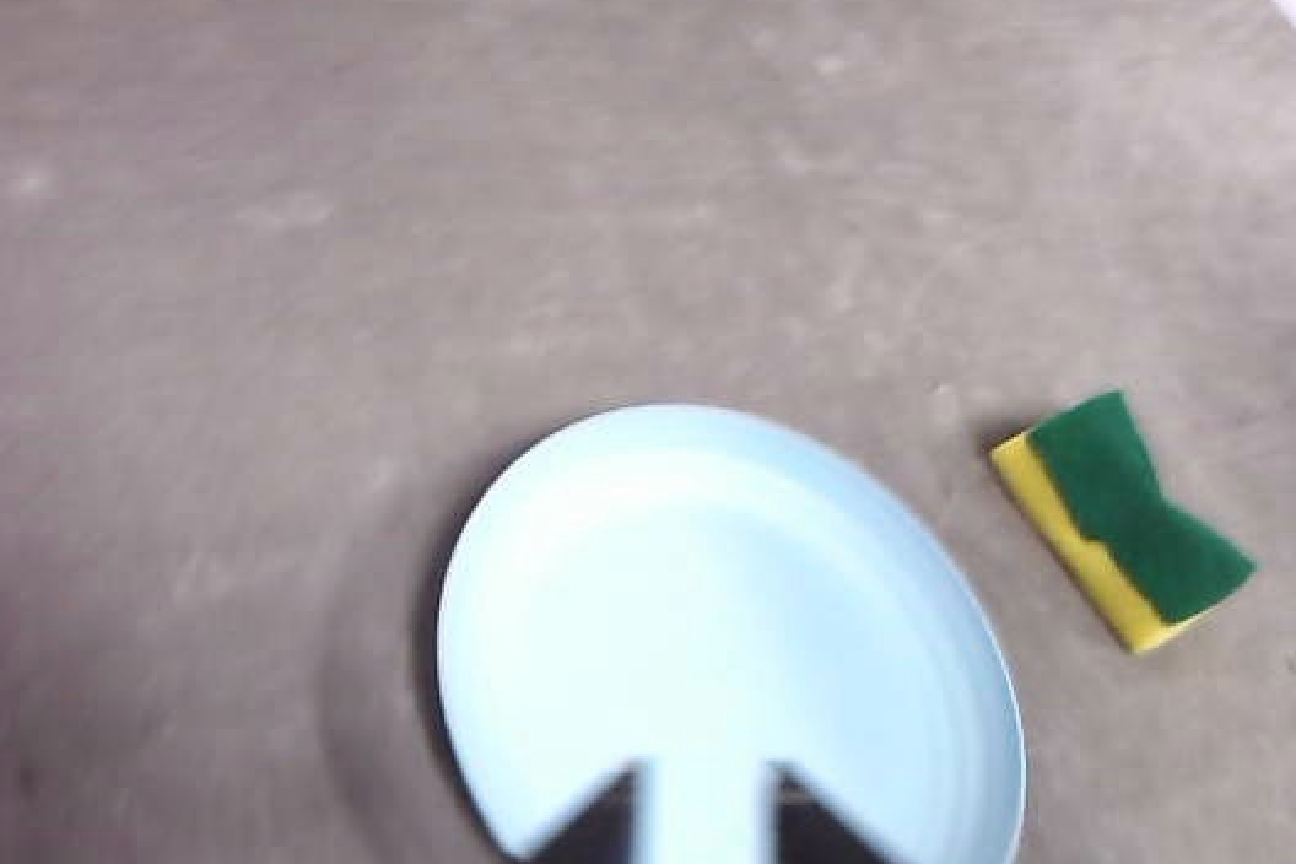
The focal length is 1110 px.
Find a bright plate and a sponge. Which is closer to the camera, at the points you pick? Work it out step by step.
Bright plate: at (690, 595), depth: about 38.0 cm
Sponge: at (1154, 570), depth: about 44.4 cm
Depths: 38.0 < 44.4
Answer: bright plate
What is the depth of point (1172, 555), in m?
0.442
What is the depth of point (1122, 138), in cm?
69.9
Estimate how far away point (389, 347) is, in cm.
38.9
